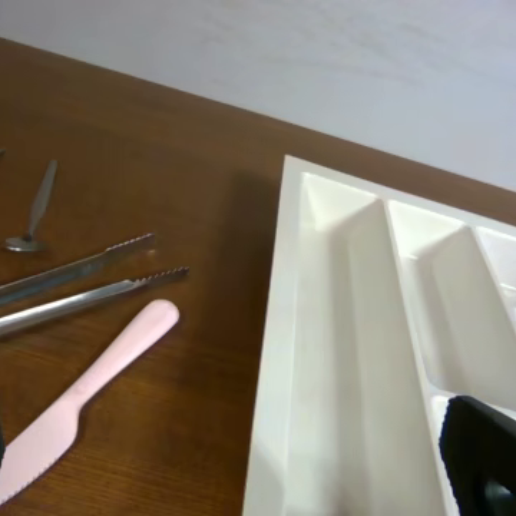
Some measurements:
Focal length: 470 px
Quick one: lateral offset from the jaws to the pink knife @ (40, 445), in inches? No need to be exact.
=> 3 inches to the left, more or less.
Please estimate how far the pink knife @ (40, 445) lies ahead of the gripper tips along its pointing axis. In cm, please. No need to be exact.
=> 9 centimeters in the pointing direction.
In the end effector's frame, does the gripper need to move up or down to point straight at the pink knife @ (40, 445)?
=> Go down.
